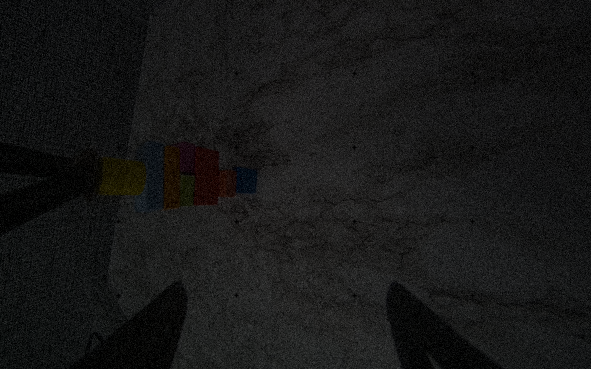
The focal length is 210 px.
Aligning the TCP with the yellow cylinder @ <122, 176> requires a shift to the left.
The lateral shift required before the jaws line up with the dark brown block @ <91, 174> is 0.15 meters left.
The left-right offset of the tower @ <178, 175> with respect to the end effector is 0.11 meters left.
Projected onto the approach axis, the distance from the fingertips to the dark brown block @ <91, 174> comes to 0.08 meters.
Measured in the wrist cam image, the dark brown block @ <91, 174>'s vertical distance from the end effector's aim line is 0.02 meters up.
